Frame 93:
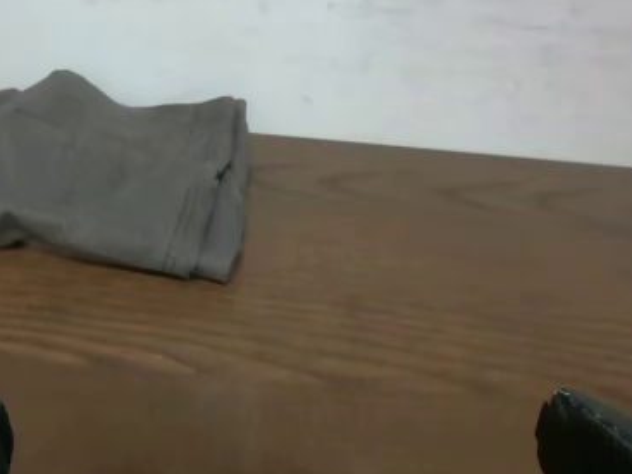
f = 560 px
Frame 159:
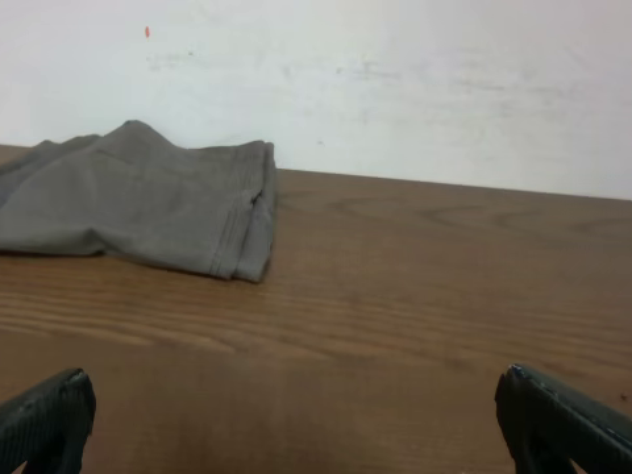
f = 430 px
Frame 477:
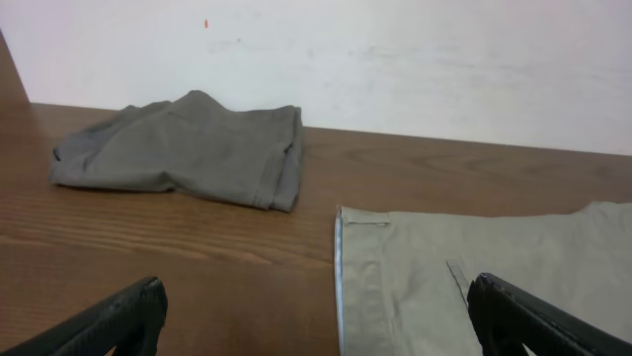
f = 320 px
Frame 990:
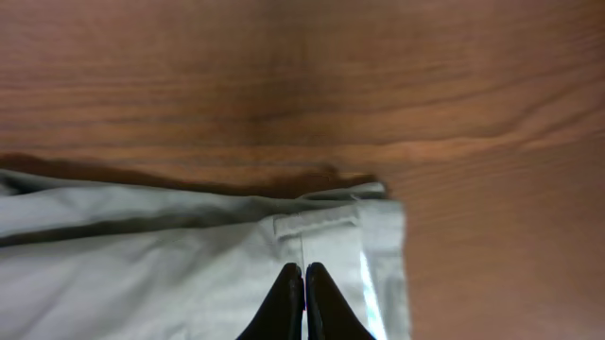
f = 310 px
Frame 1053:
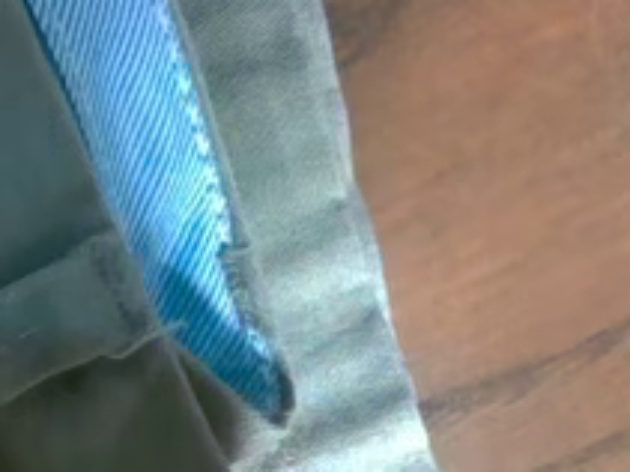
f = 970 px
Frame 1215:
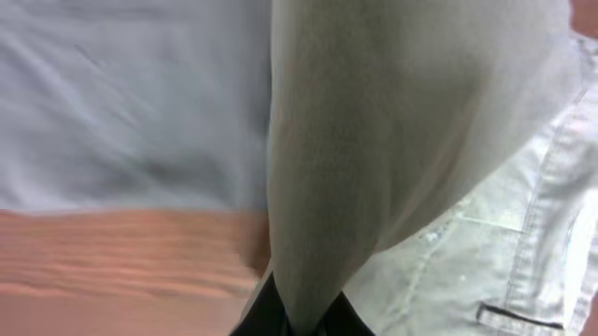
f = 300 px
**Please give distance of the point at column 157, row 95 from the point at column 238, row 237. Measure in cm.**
12.6 centimeters

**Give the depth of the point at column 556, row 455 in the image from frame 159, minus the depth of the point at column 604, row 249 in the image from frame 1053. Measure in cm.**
-6.8 centimeters

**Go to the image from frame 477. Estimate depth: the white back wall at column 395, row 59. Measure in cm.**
53.4 centimeters

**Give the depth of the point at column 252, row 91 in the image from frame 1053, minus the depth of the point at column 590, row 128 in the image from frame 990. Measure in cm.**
-15.2 centimeters

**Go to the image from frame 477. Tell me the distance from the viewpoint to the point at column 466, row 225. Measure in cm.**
39.2 centimeters

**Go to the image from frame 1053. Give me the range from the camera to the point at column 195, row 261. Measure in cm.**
11.2 centimeters

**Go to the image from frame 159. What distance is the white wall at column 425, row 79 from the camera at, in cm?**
54.1 centimeters

